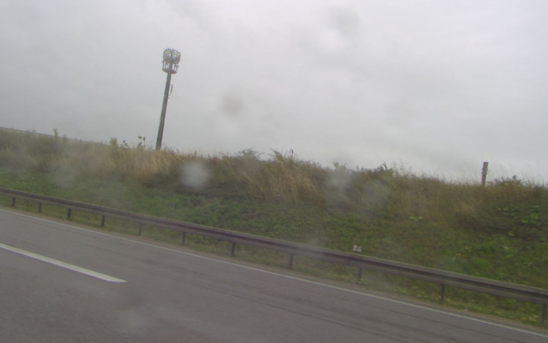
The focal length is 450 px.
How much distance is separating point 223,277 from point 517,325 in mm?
5347

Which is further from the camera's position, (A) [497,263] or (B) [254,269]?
(A) [497,263]

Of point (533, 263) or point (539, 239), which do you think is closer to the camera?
point (533, 263)

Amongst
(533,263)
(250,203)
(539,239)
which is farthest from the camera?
(250,203)

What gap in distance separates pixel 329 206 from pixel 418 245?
12.7ft

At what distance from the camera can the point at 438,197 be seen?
632 inches

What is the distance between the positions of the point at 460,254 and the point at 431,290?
6.19 feet

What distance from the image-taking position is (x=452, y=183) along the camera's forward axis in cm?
1667

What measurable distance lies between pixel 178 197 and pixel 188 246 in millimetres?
5892

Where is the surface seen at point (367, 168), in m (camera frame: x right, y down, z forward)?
(3.82, -0.11, 18.64)

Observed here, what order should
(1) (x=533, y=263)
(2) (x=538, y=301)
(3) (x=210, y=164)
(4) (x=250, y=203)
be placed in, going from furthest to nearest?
(3) (x=210, y=164), (4) (x=250, y=203), (1) (x=533, y=263), (2) (x=538, y=301)

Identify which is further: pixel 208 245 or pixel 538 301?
pixel 208 245

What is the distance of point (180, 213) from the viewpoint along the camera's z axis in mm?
18194

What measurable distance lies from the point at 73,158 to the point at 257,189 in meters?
13.3

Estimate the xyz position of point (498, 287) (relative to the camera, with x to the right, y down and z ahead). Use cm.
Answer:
(482, 239, 976)

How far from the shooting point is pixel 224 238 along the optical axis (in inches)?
525

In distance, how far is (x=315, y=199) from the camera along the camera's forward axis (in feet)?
57.4

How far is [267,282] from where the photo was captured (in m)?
8.73

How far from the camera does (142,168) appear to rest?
2275 centimetres

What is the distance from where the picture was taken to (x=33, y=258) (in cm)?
771

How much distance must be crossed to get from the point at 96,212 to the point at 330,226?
853 centimetres

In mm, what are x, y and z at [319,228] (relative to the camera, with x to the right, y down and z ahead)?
(1582, 1919, 15839)

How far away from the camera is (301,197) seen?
1788 centimetres
